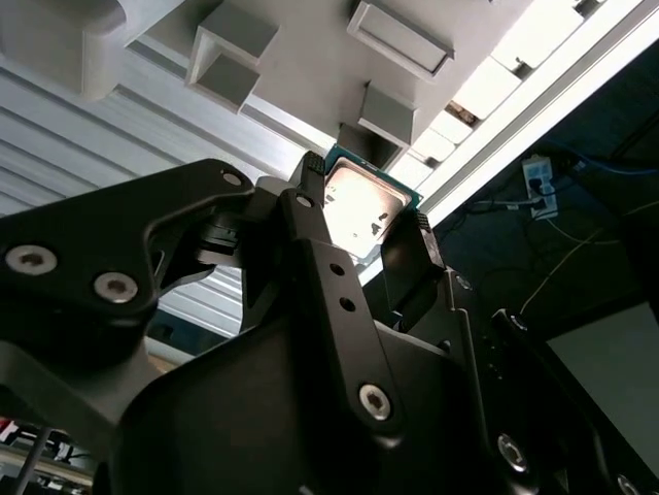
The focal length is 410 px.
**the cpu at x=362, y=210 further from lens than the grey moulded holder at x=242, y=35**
nope

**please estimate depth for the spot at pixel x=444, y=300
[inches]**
4.6 inches

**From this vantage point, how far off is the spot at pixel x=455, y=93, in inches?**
9.5 inches

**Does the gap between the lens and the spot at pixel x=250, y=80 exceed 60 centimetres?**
nope

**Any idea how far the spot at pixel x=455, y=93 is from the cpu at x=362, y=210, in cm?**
13.1 centimetres

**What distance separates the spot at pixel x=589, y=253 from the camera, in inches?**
54.4 inches

